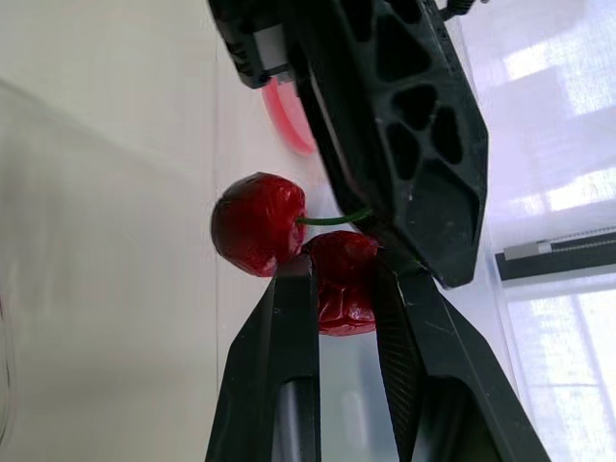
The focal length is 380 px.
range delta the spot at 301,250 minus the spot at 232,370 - 42 mm
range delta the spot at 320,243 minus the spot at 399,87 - 34 mm
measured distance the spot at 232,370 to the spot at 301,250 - 47 mm
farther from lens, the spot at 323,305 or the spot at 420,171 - The spot at 323,305
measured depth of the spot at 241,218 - 104 mm
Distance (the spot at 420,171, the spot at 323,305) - 43 mm
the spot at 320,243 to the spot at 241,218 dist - 23 mm
